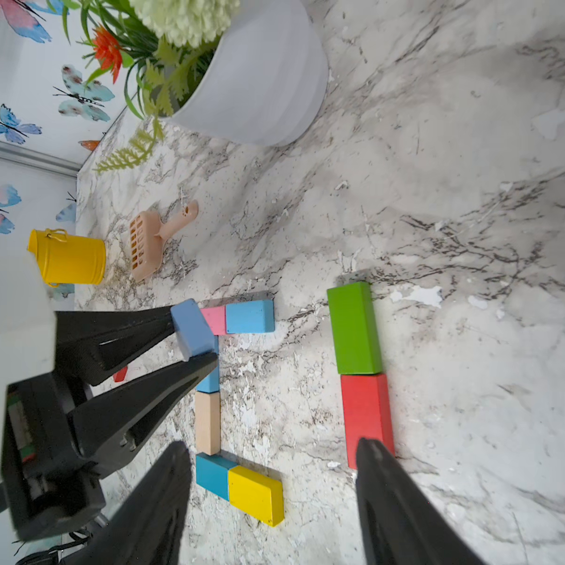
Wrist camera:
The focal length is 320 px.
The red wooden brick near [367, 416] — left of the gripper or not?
No.
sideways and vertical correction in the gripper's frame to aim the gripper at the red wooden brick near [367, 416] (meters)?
Right by 0.069 meters, down by 0.086 meters.
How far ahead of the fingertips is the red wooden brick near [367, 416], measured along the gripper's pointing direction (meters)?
0.092 meters.
